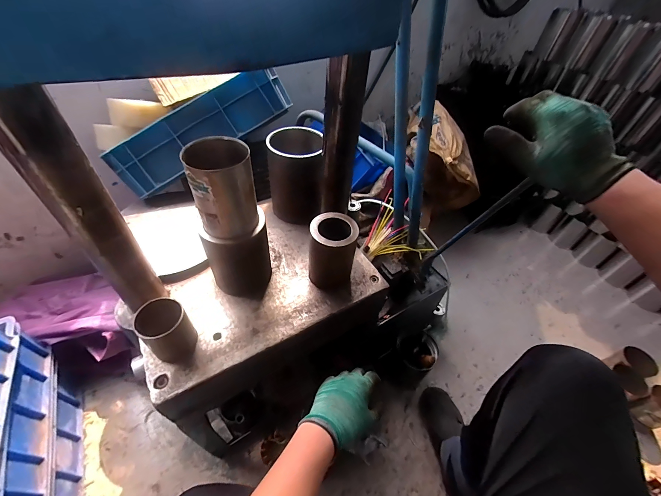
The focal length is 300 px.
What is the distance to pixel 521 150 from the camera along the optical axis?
1.160ft

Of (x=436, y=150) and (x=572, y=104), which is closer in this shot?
(x=572, y=104)

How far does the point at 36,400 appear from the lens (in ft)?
2.166

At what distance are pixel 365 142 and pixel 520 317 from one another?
34.82 inches

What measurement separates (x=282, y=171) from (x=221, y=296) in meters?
0.295

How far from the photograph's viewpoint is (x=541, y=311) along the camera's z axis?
113.6cm

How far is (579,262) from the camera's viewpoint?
127.7cm

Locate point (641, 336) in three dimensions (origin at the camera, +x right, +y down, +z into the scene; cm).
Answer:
(109.9, 31.3, 104.1)

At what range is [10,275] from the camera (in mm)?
931

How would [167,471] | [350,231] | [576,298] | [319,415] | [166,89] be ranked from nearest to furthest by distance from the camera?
1. [319,415]
2. [350,231]
3. [166,89]
4. [167,471]
5. [576,298]

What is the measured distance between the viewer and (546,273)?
1.232 m

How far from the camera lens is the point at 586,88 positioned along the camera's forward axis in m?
1.203

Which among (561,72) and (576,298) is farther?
(561,72)

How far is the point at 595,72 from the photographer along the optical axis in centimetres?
116.1

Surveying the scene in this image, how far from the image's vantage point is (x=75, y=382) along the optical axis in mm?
839

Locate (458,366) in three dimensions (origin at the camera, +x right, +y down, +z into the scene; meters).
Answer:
(0.420, 0.386, 0.964)

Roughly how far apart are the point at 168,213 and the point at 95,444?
62.9cm

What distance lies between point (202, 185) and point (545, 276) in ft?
4.459

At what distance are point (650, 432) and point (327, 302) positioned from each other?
1.040m

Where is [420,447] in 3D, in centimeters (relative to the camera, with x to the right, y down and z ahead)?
(24.4, 53.8, 79.8)

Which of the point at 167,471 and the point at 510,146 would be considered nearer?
the point at 510,146

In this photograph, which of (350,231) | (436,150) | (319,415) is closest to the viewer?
(319,415)

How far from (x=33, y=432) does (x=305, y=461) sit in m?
0.644
